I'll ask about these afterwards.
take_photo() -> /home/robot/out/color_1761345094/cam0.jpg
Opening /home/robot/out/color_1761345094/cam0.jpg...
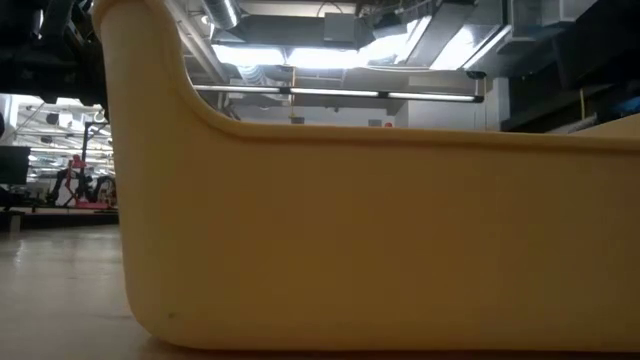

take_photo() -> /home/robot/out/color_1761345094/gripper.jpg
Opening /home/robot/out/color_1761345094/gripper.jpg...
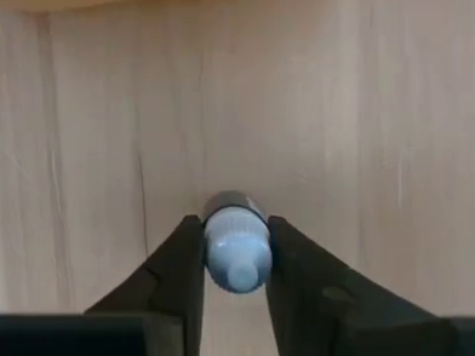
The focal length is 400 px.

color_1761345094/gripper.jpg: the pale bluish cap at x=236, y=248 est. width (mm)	14
